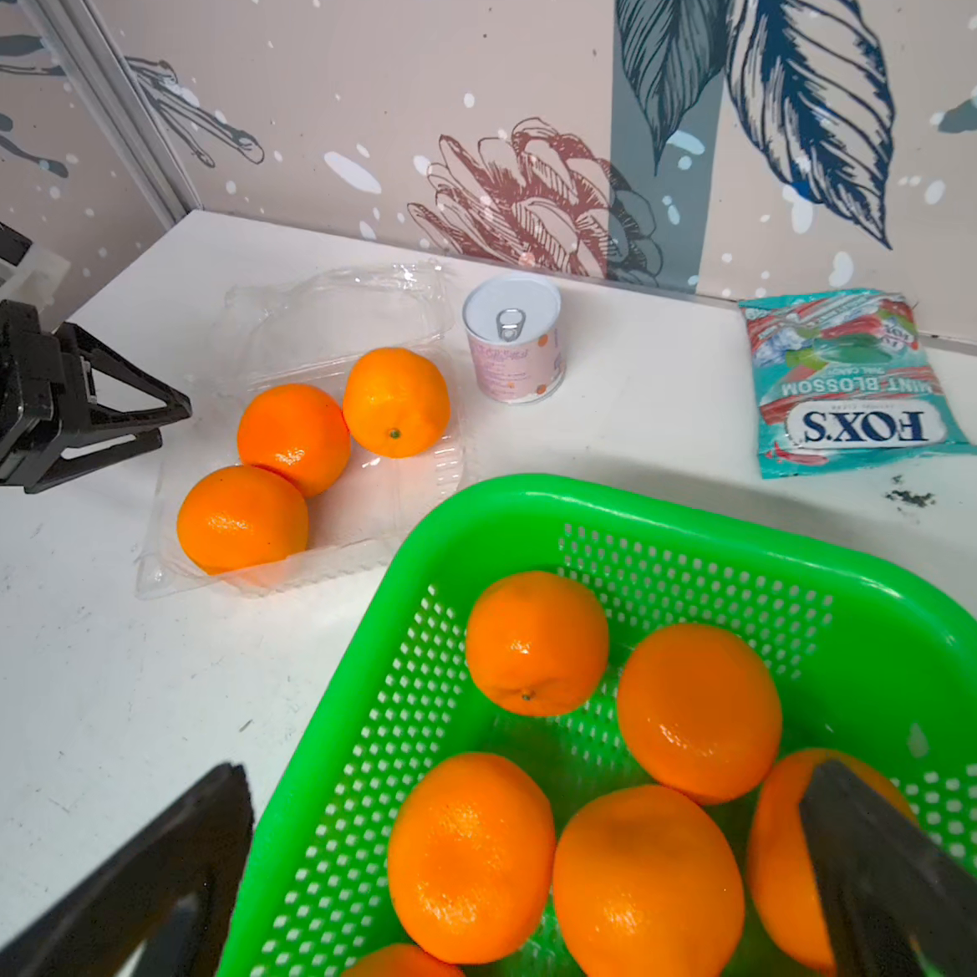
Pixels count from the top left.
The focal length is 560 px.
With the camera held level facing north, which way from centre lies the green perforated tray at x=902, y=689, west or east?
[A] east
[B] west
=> A
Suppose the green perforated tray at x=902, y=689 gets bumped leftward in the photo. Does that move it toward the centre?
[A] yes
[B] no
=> A
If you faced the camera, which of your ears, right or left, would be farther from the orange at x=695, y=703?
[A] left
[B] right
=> B
